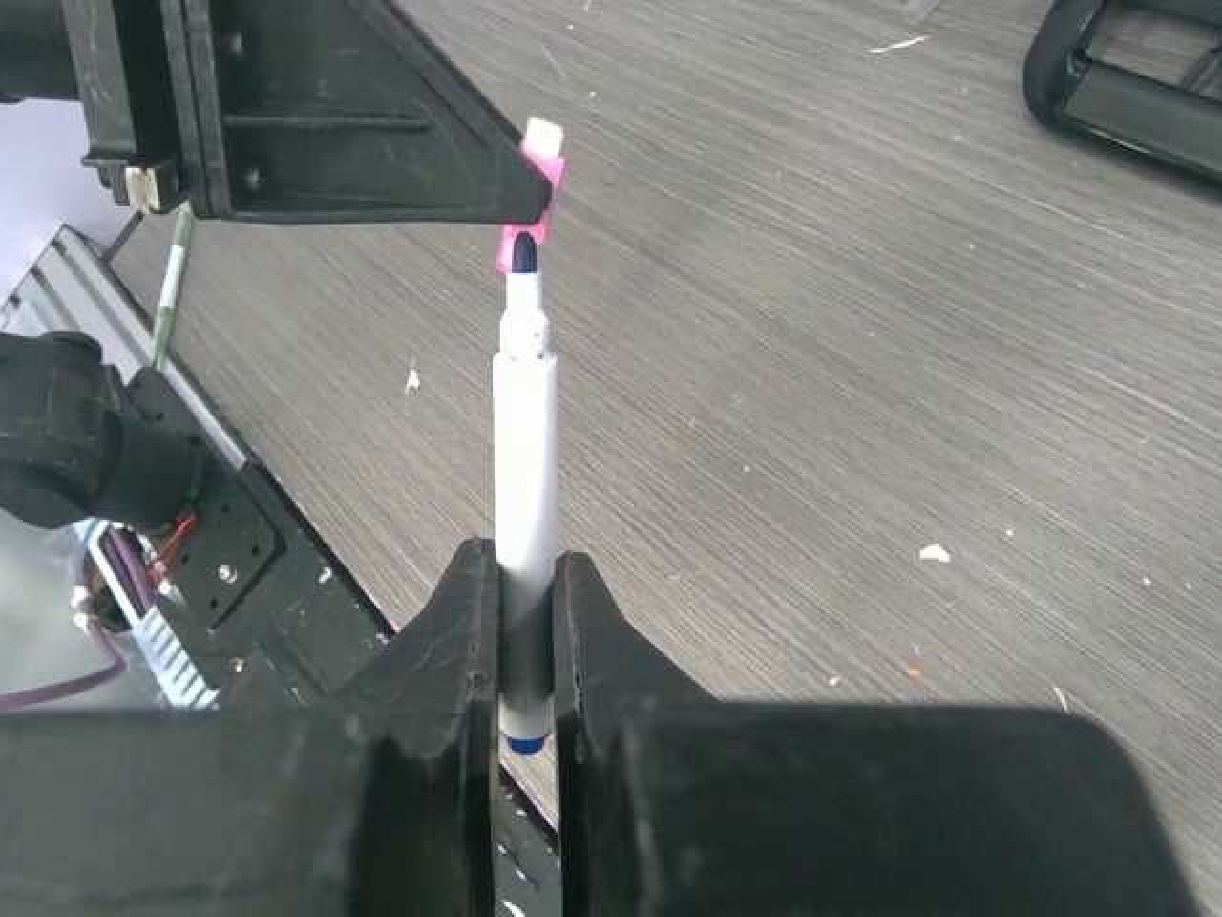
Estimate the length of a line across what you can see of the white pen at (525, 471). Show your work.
Actual span ≈ 7.7 cm
Opposite edges: (525, 234), (525, 753)
Span in the image = 753 - 234 = 519 px
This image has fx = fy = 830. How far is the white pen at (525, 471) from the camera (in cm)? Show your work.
Depth = focal length × actual span / span in the image = 830 × 7.7 / 519 = 12.3 cm
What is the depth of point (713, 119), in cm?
41.8
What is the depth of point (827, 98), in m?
0.392
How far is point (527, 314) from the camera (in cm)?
11.1
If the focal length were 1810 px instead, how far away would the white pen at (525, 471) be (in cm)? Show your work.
Depth = focal length × actual span / span in the image = 1810 × 7.7 / 519 = 26.9 cm
